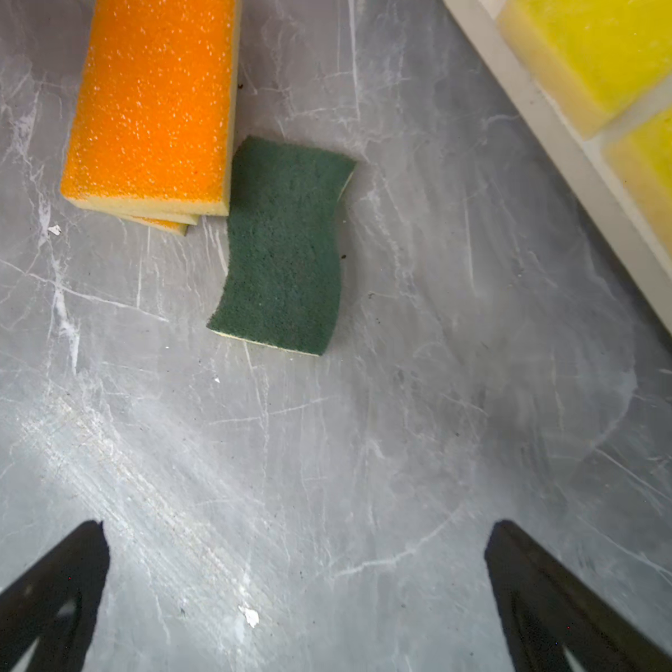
I'd like to know the width of the green-topped sponge. Answer: About 6.5 centimetres, judging by the image.
From end to end, how long is the green-topped sponge? Answer: Estimated 11.2 centimetres.
So how far away from us is the green-topped sponge in this picture? Answer: Its depth is about 21.7 centimetres.
